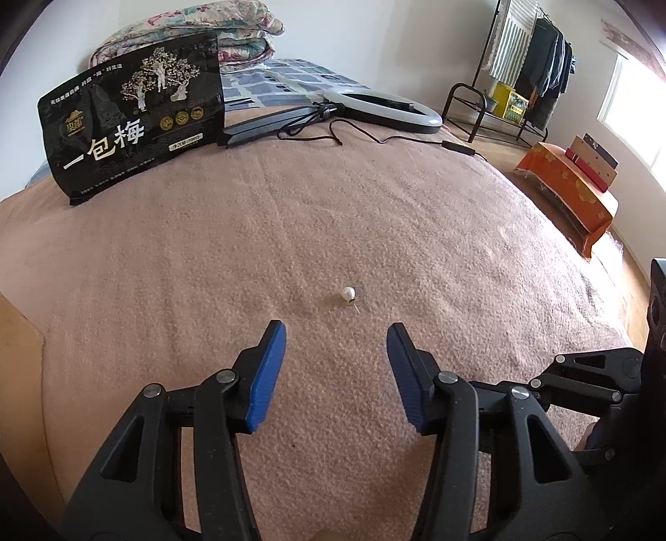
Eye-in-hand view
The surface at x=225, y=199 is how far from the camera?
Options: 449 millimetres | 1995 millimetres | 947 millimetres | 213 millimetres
213 millimetres
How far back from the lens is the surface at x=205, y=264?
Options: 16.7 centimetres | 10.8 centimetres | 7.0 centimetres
16.7 centimetres
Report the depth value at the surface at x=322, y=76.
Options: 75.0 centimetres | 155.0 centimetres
75.0 centimetres
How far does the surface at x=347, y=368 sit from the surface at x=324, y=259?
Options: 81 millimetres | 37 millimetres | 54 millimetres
81 millimetres
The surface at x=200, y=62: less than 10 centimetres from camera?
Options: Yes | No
No
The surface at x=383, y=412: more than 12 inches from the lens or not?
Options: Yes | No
No
